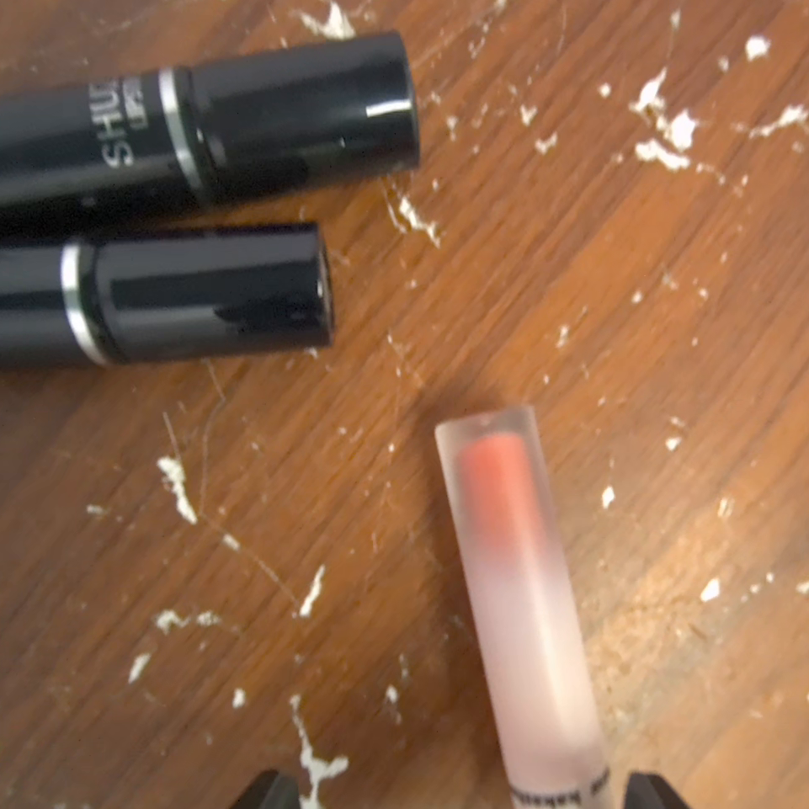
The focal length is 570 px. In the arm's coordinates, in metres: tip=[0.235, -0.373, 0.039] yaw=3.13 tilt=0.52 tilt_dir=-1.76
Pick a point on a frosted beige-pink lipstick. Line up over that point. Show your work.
Frosted beige-pink lipstick: at (529, 641)
Where the gripper would land: (446, 737)
Error right in the picture: about 0.014 m
Error up in the picture: about 0.021 m
Picture right, in the arm's axes = (cos(yaw), sin(yaw)) = (cos(3.13), sin(3.13)) = (-1.000, 0.012)
Picture up, in the arm's axes = (-sin(yaw), cos(yaw)) = (-0.012, -1.000)
Move = error right * picture right + error up * picture up = 0.014 * (-1.000, 0.012) + 0.021 * (-0.012, -1.000) = (-0.014, -0.021) m
Target = tip + move = (0.235, -0.373) + (-0.014, -0.021) = (0.221, -0.394) m
Length of the move = sqrt((-0.014)^2 + (-0.021)^2) = 0.025 m
Lined up before moving (within 0.02 m)? 0.025 >= 0.02, so no
